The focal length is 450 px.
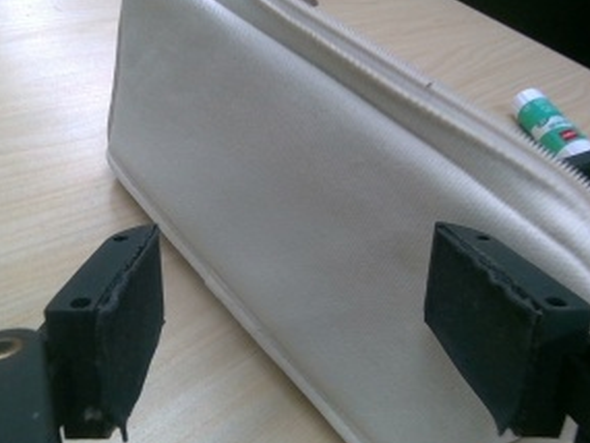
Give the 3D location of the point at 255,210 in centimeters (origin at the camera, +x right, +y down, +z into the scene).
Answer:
(-1.5, -0.4, 16.3)

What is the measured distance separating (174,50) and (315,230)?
0.09m

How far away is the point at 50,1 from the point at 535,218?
39.2cm

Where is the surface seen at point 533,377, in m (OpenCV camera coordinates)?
(0.036, 0.024, 0.071)

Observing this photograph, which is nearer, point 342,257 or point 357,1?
point 342,257

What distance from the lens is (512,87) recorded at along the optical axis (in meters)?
0.44

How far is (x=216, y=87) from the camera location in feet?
0.52

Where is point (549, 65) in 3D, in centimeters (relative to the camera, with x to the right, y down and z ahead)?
(27.3, -16.9, 51.2)

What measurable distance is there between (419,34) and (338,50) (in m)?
0.43

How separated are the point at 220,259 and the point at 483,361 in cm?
12.2

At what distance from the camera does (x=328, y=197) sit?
12.8 centimetres

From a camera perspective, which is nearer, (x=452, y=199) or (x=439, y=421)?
(x=452, y=199)

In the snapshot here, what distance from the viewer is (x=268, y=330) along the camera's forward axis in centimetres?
17.5

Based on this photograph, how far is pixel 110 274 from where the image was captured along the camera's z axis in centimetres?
7.6

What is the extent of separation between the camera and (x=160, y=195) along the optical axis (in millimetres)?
200

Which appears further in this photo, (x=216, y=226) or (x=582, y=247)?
(x=216, y=226)

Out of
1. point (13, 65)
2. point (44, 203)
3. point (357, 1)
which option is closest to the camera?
point (44, 203)

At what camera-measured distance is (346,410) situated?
0.16 m

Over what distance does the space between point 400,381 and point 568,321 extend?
68 mm

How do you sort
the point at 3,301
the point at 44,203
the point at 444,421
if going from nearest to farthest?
the point at 444,421, the point at 3,301, the point at 44,203

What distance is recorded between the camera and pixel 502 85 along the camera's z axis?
0.44 m

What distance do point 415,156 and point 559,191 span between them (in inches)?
1.09

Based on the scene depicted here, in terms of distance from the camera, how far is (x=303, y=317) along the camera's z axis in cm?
16.2
